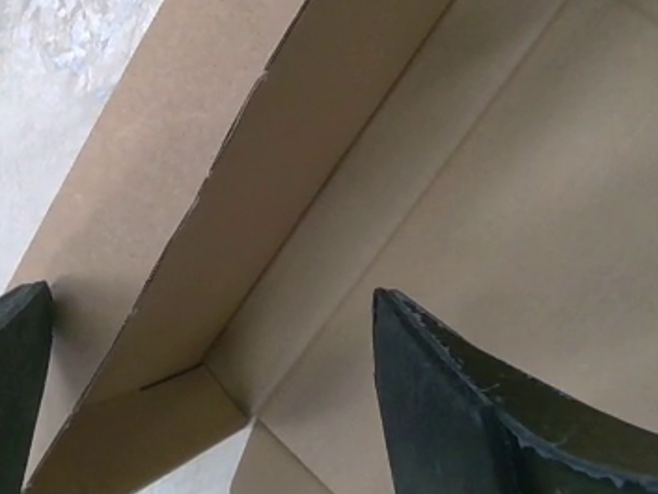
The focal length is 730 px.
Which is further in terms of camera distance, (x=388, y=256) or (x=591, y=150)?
(x=388, y=256)

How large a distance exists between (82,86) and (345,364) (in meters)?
0.156

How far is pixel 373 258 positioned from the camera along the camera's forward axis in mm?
260

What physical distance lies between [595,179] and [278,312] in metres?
0.118

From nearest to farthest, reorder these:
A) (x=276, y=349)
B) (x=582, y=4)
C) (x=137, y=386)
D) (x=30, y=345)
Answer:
(x=30, y=345) < (x=582, y=4) < (x=137, y=386) < (x=276, y=349)

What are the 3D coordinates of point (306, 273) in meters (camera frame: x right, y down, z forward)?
(-0.009, 0.009, 0.269)

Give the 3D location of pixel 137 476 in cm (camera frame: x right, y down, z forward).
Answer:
(-6.0, 7.1, 22.6)

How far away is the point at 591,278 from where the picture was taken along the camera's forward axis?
23.6 cm

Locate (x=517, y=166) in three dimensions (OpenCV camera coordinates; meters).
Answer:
(0.060, -0.026, 0.239)

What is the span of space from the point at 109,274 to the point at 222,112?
0.137 ft

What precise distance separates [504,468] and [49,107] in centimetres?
27.3

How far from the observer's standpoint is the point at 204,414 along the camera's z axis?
0.268 m

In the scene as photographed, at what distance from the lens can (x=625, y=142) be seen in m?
0.228

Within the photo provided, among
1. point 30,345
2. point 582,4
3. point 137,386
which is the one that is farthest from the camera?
point 137,386

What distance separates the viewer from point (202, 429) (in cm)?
26.2

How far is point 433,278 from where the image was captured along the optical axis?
253 mm

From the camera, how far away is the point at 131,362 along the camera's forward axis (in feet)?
0.757

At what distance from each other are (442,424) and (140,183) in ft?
0.241

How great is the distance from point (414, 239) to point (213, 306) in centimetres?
7.4

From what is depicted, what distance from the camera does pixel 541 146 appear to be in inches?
9.30

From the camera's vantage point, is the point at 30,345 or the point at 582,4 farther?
the point at 582,4

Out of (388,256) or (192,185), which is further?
(388,256)

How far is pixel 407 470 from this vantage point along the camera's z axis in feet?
0.400
